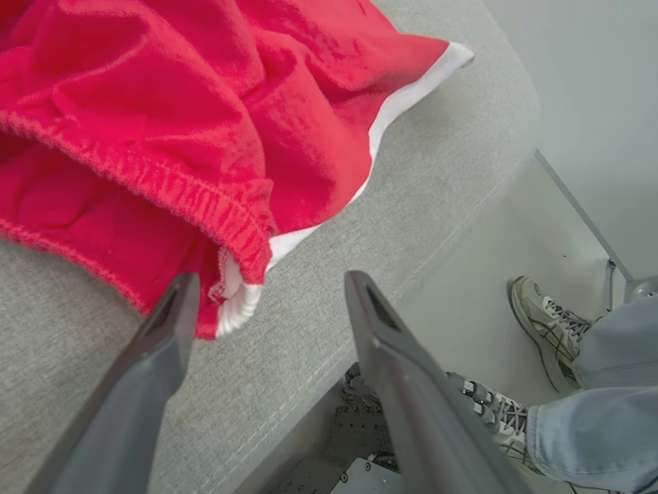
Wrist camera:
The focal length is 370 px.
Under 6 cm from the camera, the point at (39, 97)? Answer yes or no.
No.
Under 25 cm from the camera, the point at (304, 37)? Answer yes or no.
Yes.
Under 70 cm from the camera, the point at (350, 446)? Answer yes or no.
Yes.
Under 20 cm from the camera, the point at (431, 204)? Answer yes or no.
No.
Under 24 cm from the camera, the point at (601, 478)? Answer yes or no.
No.
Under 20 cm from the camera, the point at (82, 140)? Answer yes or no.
Yes.
